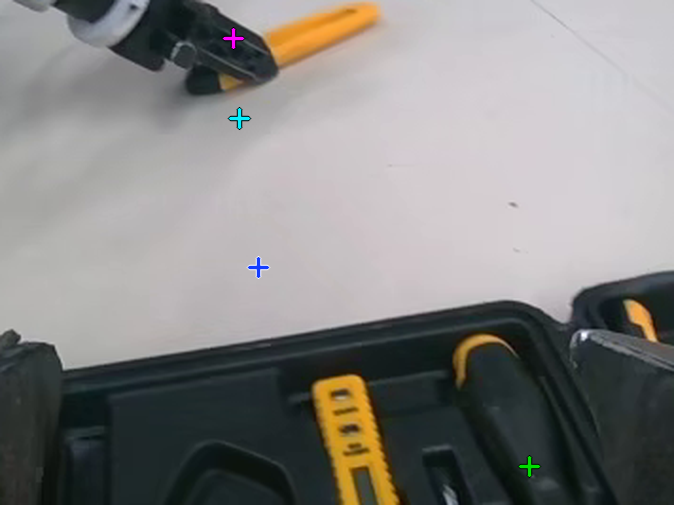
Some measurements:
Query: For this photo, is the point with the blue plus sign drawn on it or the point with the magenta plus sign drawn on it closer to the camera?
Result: point with the blue plus sign drawn on it
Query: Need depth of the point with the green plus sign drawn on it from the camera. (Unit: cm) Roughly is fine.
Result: 23
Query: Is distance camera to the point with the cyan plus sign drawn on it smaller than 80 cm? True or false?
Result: True.
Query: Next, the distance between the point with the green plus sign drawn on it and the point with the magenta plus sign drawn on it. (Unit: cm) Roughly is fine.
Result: 28
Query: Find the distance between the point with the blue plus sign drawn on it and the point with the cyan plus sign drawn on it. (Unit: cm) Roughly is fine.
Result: 12
